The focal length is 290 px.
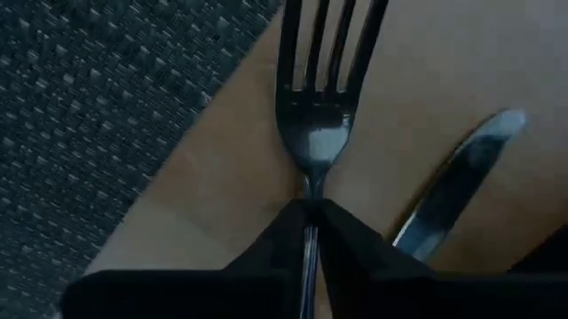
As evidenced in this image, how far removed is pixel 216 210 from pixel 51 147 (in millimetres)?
61

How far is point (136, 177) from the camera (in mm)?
105

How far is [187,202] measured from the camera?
108mm

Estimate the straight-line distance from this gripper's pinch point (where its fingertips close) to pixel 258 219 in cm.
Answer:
2.2

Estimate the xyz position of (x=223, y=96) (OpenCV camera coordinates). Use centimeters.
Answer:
(-2.1, -2.2, 9.9)

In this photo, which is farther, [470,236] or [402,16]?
[470,236]

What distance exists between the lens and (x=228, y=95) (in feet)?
0.32

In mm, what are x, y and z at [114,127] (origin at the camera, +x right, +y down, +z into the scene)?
(-59, -12, 100)

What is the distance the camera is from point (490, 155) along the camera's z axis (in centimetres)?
11.1

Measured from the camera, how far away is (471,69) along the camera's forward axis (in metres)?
0.10

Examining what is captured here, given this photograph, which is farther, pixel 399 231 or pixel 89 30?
pixel 399 231

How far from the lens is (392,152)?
0.11 metres

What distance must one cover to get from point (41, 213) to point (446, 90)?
0.15 m

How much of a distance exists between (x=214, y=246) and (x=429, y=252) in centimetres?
9.0

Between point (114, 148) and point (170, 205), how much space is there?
1.11 inches

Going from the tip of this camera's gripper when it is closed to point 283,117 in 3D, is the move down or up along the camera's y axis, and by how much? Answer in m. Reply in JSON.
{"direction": "up", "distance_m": 0.033}

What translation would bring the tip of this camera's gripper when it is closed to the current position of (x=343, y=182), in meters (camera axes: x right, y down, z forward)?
(0.012, -0.010, 0.002)

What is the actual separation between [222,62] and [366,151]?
60mm

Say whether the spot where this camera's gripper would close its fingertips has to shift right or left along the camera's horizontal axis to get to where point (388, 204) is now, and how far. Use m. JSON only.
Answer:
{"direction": "right", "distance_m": 0.030}

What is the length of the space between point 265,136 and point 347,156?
0.104 ft

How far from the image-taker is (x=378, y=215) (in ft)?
0.38

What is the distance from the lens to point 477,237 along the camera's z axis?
122 mm

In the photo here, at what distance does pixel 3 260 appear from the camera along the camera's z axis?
110mm

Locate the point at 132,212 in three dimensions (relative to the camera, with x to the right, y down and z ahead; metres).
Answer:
(-0.057, 0.019, 0.108)
